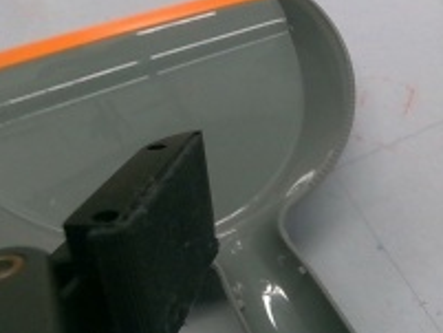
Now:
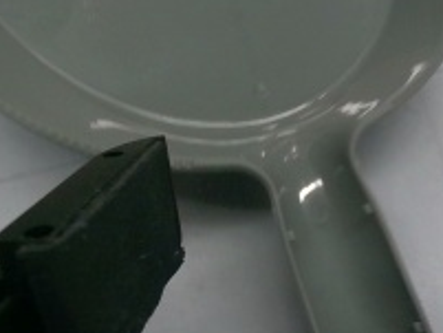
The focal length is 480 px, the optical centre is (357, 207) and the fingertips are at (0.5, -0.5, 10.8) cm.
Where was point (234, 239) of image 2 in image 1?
[201, 331]
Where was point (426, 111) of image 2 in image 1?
[348, 194]
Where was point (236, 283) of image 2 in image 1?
out of view
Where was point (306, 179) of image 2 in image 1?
[250, 262]
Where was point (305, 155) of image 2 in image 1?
[248, 245]
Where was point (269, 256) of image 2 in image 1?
out of view
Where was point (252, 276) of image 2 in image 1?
out of view
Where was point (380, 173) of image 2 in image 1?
[317, 250]
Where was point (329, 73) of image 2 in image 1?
[262, 177]
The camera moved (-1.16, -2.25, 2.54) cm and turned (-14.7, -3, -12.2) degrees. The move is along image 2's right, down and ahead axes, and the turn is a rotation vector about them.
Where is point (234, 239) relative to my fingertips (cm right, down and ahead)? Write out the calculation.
Match in image 1: (201, 331)
Lens distortion: small
Without the rotation = (201, 331) rotated by (14.7, 3, 12.2) degrees = (223, 174)
Parallax in y = 174 − 239 = -65 px
Pixels from centre = 174 − 207 = -33 px
Depth = (focal length × move down − pixels from centre × move ahead) / parallax = (480 × (-2.25) − (-33) × 2.54) / (-65) = (-1080 − (-83.82)) / (-65) = -996.18 / (-65) = 15.3 cm
Right of the camera = (x − centre x) × depth / focal length = (234 − 357) × 15.3 / 480 = -3.9 cm
Down from the camera = (y − centre y) × depth / focal length = (239 − 207) × 15.3 / 480 = 1.0 cm
Offset = (right, down, depth) − fingertips = (-3.9, 1.0, 15.3) − (0.5, -0.5, 10.8) = (-4.4, 1.5, 4.5) cm
If I closed now, would that point be between the fingertips? no
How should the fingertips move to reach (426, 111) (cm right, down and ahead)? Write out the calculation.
Match in image 1: (348, 194)
Lens distortion: small
Without the rotation = (348, 194) rotated by (14.7, 3, 12.2) degrees = (390, 69)
Parallax in y = 69 − 111 = -42 px
Pixels from centre = 69 − 207 = -138 px
Depth = (focal length × move down − pixels from centre × move ahead) / parallax = (480 × (-2.25) − (-138) × 2.54) / (-42) = (-1080 − (-350.52)) / (-42) = -729.48 / (-42) = 17.4 cm
Right of the camera = (x − centre x) × depth / focal length = (426 − 357) × 17.4 / 480 = 2.5 cm
Down from the camera = (y − centre y) × depth / focal length = (111 − 207) × 17.4 / 480 = -3.5 cm
Offset = (right, down, depth) − fingertips = (2.5, -3.5, 17.4) − (0.5, -0.5, 10.8) = (2.0, -3.0, 6.6) cm
If I closed now, would that point be between the fingertips? no
